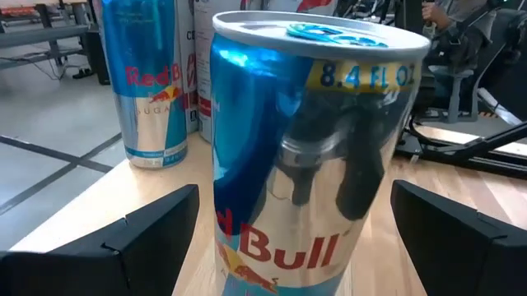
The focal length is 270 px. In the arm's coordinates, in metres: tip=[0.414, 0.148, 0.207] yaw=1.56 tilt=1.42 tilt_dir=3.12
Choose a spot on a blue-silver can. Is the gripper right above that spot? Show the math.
Blue-silver can: pixel (309, 156)
Spot straight below the gripper: (289, 196)
Error right in the image ≈ -0.003 m
Error up in the image ≈ -0.035 m (as if seen from straight overhead; perspective puts the point's pixel above the landing spot)
Image right, in the arm's axes = (cos(yaw), sin(yaw)) = (cos(1.56), sin(1.56)) = (0.011, 1.000)
Image up, in the arm's axes = (-sin(yaw), cos(yaw)) = (-1.000, 0.011)
Move = error right × image right + error up × image up = -0.003 × (0.011, 1.000) + (-0.035) × (-1.000, 0.011) = (0.035, -0.003) m
Target = tip + move = (0.414, 0.148) + (0.035, -0.003) = (0.449, 0.145) m
Length of the move = √(0.035² + (-0.003)²) = 0.035 m
Lined up (within 0.02 m)? 0.035 ≥ 0.02, so no
